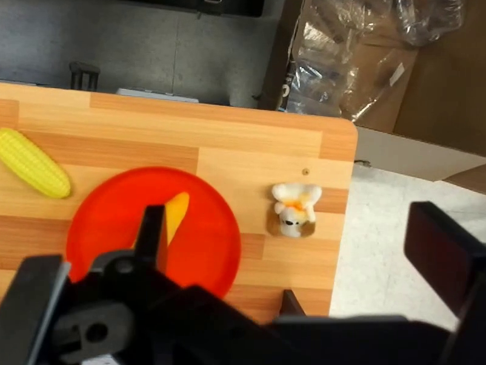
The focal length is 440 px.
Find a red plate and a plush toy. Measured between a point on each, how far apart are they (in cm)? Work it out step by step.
Red plate: pixel (208, 242), depth: about 47.9 cm
Plush toy: pixel (297, 209), depth: about 44.8 cm
Gap in the image plane: about 9.9 cm
Depth gap = 47.9 - 44.8 = 3.1 cm
Total distance = sqrt(gap in the image plane^2 + depth gap^2) = sqrt(9.9^2 + 3.1^2) = 10.4 cm
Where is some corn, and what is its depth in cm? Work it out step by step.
Location: (30, 162)
Edge pixels: (18, 177), (42, 151)
Apparent span = sqrt((42 - 18)^2 + (177 - 151)^2) = 35 px
Physical span: about 3.4 cm
Distance from the camera = focal length * physical span / apparent span = 440 * 3.4 / 35 = 42.7 cm
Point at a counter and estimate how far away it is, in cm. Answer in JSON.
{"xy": [250, 150], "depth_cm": 47.5}
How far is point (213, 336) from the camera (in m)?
0.08
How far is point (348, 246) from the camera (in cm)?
107.8
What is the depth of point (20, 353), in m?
0.08
